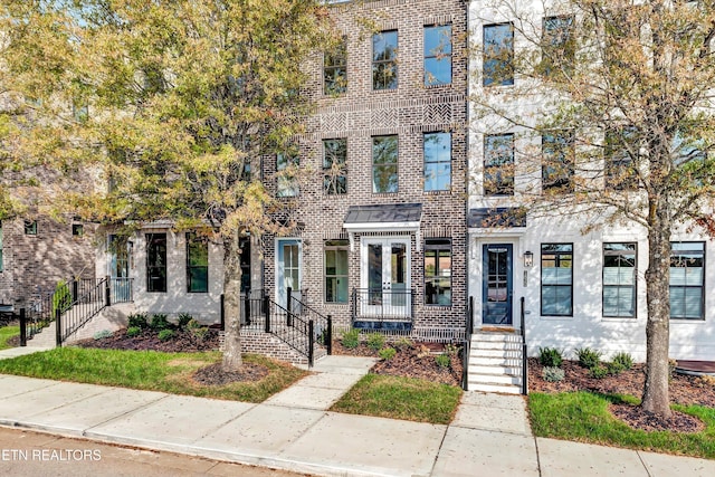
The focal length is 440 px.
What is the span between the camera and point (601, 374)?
379 inches

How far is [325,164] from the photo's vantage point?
13500 mm

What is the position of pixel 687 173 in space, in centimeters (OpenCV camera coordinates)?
(528, -104, 700)

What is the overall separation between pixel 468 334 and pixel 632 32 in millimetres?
6752

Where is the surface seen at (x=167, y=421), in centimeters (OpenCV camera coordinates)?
(-309, 297, 710)

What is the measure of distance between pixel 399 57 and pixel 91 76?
8.09 meters

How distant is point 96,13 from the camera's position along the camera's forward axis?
347 inches

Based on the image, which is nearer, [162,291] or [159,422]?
[159,422]

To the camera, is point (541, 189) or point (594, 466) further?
point (541, 189)

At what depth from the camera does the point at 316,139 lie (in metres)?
13.5

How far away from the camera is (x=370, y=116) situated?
1302 centimetres

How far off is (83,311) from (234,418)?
30.2ft

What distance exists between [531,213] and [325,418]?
748 centimetres

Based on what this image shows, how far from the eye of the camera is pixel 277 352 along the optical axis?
10984 millimetres

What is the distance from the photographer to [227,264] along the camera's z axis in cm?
982

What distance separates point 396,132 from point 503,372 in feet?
23.4

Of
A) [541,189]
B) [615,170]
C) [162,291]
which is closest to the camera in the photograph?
[615,170]

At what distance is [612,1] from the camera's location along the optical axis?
705cm

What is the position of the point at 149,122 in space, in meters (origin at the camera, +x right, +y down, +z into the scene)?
(-3.71, -2.07, 7.79)

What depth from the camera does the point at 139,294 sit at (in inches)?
606

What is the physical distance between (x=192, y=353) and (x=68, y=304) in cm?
534

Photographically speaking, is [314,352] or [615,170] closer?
[615,170]

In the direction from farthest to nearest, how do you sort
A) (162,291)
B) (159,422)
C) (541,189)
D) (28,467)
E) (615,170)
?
1. (162,291)
2. (541,189)
3. (615,170)
4. (159,422)
5. (28,467)
